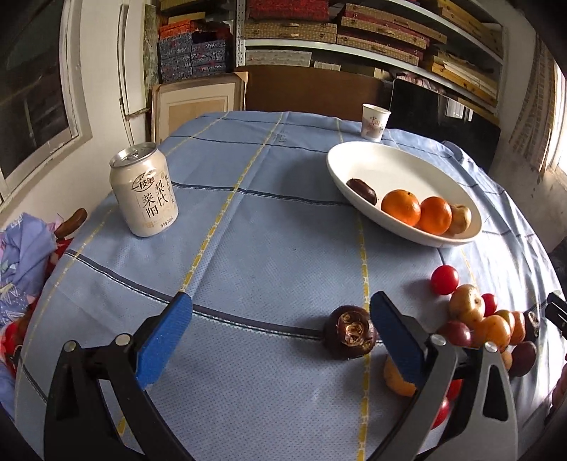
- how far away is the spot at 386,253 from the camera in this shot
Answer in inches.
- 8 in
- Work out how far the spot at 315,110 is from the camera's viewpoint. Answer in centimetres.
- 115 cm
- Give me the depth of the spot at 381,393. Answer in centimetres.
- 11 cm
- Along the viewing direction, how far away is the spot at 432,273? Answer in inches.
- 8 in
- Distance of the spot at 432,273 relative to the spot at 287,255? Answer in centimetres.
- 16 cm
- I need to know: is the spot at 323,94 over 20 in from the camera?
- yes
